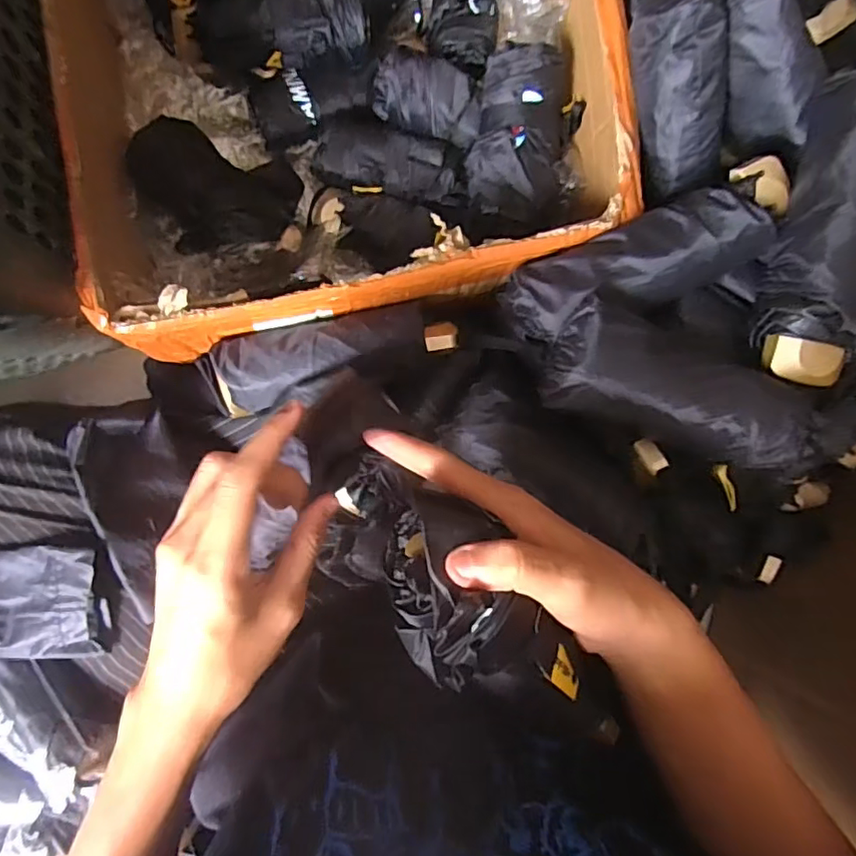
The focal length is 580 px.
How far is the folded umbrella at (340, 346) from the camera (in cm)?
41.1
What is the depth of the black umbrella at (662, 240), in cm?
36.0
